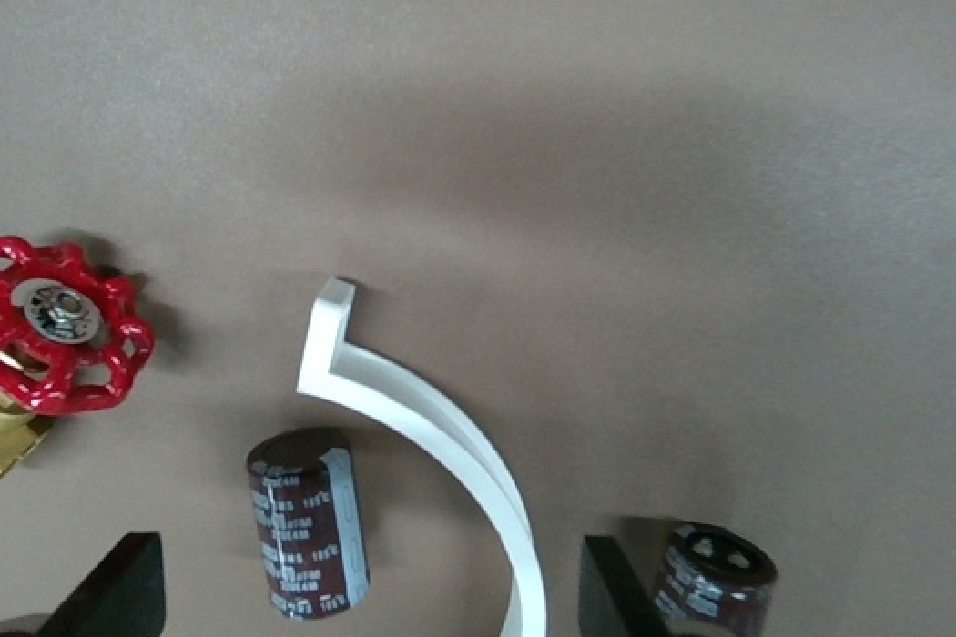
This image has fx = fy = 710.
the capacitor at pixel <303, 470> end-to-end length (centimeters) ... 5.2
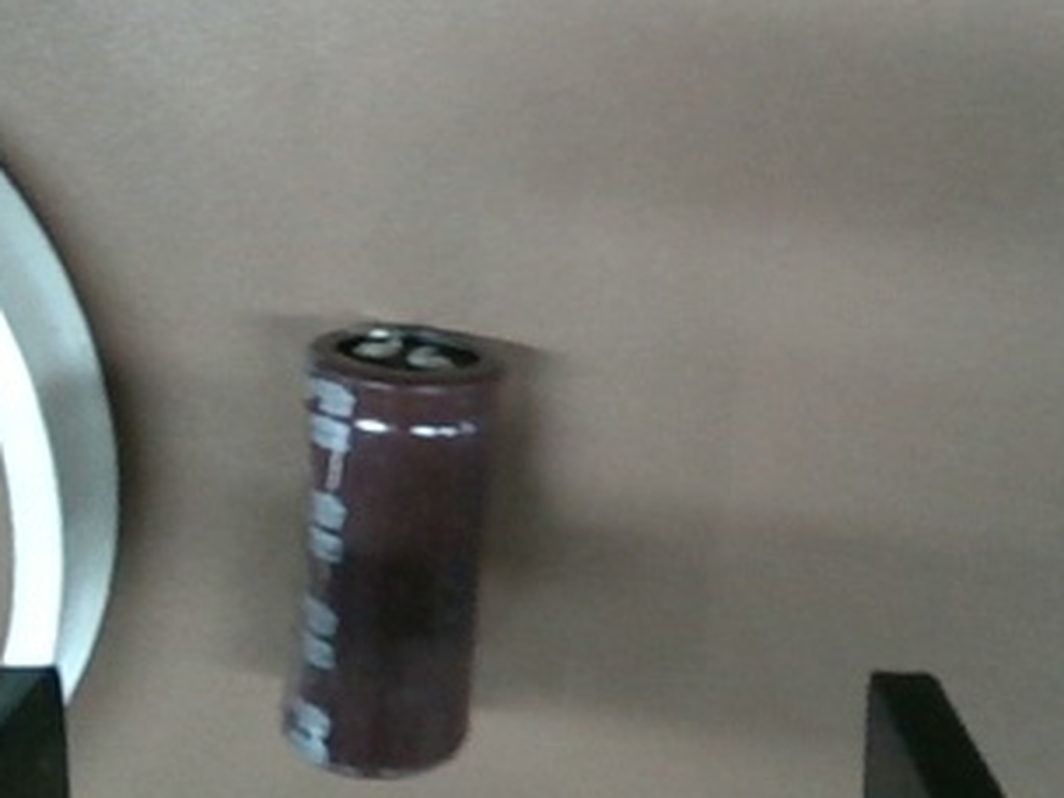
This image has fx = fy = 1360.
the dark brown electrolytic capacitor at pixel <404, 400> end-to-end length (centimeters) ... 6.6
